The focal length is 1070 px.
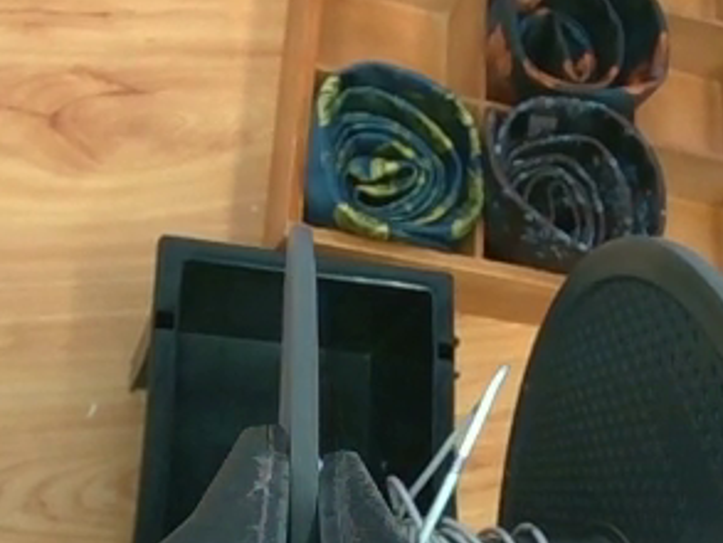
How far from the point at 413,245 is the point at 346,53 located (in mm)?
135

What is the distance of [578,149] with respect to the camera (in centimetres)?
52.6

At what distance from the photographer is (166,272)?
0.401 metres

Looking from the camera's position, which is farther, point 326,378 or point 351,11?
point 351,11

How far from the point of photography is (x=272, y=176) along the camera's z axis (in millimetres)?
513

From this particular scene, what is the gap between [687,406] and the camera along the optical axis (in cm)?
18.4

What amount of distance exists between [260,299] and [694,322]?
0.912 ft

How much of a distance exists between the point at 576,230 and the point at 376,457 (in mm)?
151

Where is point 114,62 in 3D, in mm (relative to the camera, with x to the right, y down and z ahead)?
(-120, -101, 519)

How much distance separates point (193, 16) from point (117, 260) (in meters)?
0.141

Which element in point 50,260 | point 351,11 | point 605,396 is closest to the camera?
point 605,396

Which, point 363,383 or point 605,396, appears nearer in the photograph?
point 605,396

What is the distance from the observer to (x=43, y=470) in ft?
1.423

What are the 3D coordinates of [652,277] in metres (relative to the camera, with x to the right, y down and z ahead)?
(0.052, 0.001, 0.192)

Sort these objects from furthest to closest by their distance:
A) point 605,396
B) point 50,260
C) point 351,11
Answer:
point 351,11
point 50,260
point 605,396

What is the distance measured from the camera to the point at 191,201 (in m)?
0.503

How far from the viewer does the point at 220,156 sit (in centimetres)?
51.7

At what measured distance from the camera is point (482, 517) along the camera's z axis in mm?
487

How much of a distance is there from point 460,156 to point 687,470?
32.5cm

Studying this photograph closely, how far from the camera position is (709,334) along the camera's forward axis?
177mm

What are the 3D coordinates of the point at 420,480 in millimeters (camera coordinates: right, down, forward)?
(23, 82, 416)

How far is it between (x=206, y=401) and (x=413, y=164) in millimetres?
145

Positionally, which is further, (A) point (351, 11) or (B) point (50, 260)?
(A) point (351, 11)
